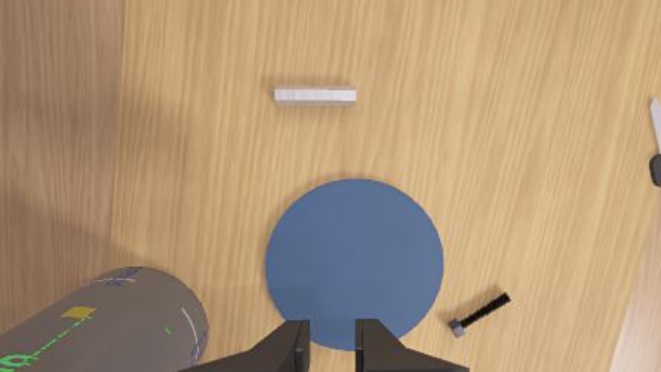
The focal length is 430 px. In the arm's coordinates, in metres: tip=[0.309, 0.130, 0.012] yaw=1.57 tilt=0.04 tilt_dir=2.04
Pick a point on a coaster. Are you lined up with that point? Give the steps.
Coaster: pixel (354, 261)
Spot straight below the gripper: (335, 271)
Error right in the picture: about 0.010 m
Error up in the picture: about 0.005 m
Picture right, in the arm's axes = (cos(yaw), sin(yaw)) = (cos(1.57), sin(1.57)) = (0.001, 1.000)
Picture up, in the arm's axes = (-sin(yaw), cos(yaw)) = (-1.000, 0.001)
Move = error right * picture right + error up * picture up = 0.010 * (0.001, 1.000) + 0.005 * (-1.000, 0.001) = (-0.005, 0.010) m
Target = tip + move = (0.309, 0.130) + (-0.005, 0.010) = (0.304, 0.140) m
Distance to move = sqrt((-0.005)^2 + 0.010^2) = 0.011 m
Lined up (within 0.02 m)? 0.011 < 0.02, so yes
